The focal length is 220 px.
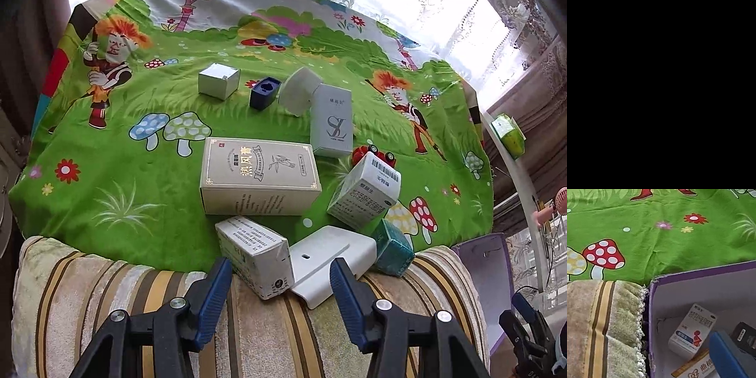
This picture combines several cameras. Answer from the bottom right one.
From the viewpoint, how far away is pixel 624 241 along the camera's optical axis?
0.294 meters

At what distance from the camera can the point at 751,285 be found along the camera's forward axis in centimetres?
30.1

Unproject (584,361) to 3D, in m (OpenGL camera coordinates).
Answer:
(-0.050, -0.054, -0.133)

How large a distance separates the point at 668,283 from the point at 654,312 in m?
0.065

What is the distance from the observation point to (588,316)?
0.536 ft

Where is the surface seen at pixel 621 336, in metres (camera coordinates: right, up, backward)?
(-0.031, -0.044, -0.173)

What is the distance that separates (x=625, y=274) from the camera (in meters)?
0.262

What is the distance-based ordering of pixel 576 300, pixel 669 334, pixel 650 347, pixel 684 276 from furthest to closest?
pixel 669 334 → pixel 684 276 → pixel 650 347 → pixel 576 300

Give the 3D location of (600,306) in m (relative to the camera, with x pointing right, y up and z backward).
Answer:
(-0.051, -0.020, -0.179)

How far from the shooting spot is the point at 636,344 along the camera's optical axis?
7.15 inches

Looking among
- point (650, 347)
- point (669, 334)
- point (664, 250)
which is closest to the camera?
point (650, 347)

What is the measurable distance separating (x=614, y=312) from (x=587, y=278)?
0.315 ft

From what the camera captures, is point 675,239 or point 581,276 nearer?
point 581,276

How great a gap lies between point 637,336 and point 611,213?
0.225 m

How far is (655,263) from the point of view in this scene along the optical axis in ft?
0.874

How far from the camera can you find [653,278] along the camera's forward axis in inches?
9.72

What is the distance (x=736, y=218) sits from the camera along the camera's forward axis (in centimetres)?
31.0

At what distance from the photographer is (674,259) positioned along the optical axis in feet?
0.874

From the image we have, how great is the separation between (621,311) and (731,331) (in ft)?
0.671

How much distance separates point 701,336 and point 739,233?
0.506 ft

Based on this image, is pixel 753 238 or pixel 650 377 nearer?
pixel 650 377

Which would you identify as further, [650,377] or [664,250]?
[664,250]

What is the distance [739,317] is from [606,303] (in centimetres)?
23.5
